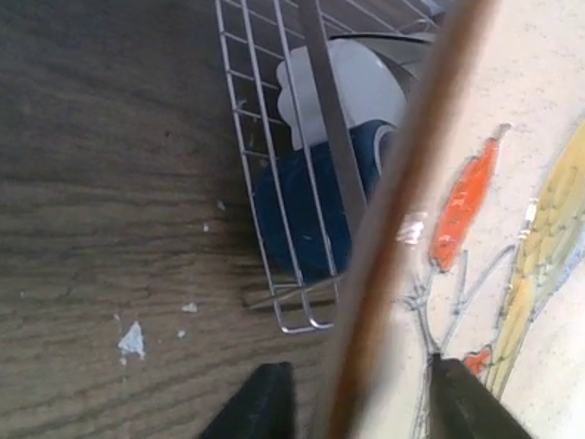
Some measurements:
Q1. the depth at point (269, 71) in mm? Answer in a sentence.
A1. That's 480 millimetres.

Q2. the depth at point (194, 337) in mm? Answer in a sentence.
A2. That's 340 millimetres.

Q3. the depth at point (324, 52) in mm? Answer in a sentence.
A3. That's 325 millimetres.

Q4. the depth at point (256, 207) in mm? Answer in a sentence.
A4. That's 371 millimetres.

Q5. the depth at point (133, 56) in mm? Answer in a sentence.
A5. That's 368 millimetres.

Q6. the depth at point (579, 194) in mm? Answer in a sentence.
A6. That's 141 millimetres.

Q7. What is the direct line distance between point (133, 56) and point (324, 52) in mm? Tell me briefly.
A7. Straight line: 125 millimetres.

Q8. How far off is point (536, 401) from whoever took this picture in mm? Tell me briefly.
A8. Roughly 158 millimetres.

